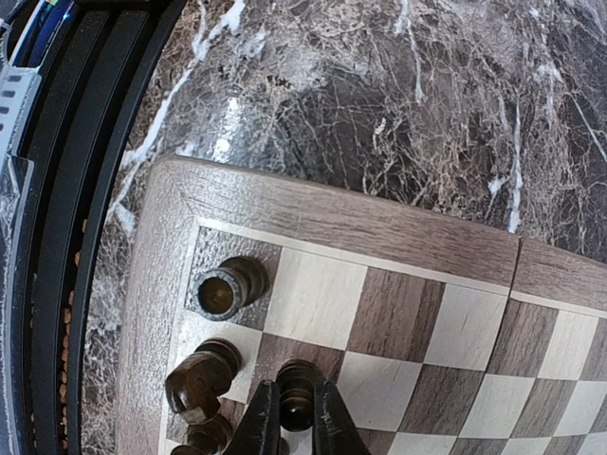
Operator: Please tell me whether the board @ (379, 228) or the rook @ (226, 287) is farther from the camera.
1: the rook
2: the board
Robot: 2
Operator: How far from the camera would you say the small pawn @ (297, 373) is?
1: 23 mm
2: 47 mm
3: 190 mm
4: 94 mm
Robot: 4
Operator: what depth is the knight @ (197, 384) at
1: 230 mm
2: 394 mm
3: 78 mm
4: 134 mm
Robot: 3
